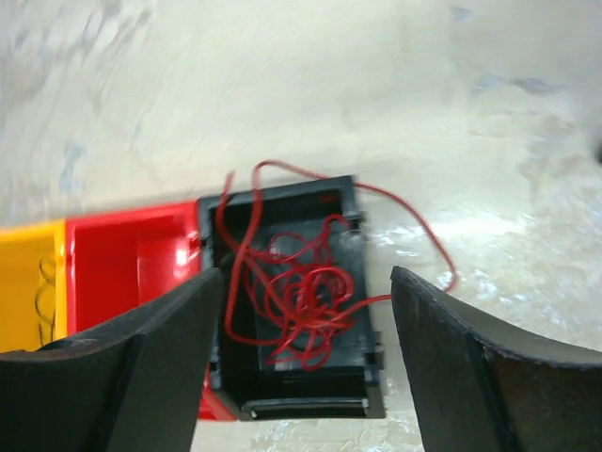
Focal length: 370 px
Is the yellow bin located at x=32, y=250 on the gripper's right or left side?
left
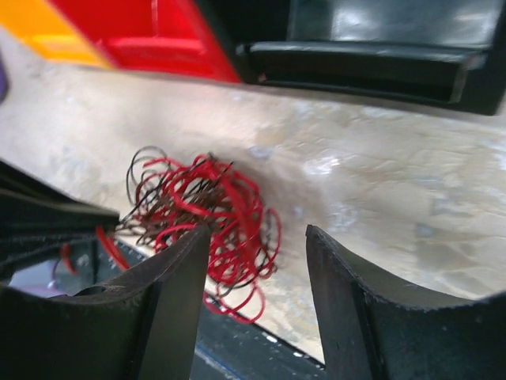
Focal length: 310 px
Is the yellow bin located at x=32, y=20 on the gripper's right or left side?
left
